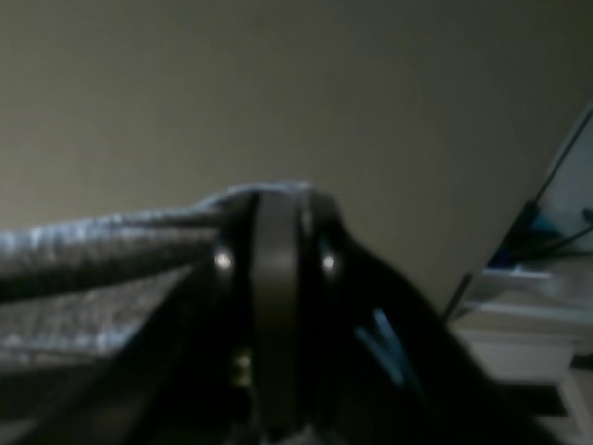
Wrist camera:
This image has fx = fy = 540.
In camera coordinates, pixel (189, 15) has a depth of 14.1 in.
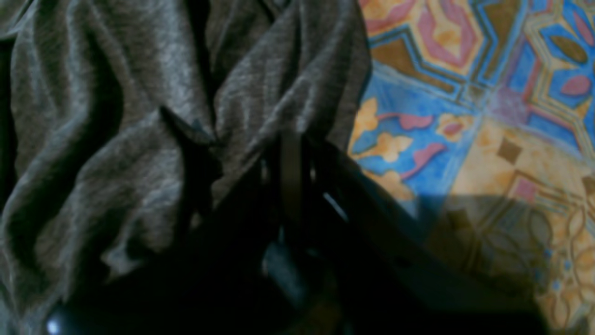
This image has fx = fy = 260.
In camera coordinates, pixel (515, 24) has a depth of 4.1 in.
